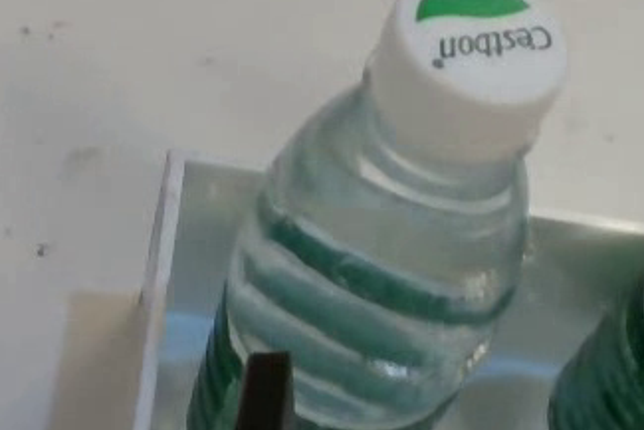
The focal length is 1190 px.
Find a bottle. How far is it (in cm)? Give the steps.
Location: (375, 266)
Edge pixels: (265, 177), (511, 292)
Size in pixels = sqrt((511 - 265)^2 + (292 - 177)^2) = 272 px
Physical size ≈ 5.5 cm
Depth = focal length * physical size / size in pixels = 1190 * 5.5 / 272 = 24.1 cm
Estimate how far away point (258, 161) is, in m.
0.419
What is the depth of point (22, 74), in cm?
41.9
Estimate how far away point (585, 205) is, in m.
0.440
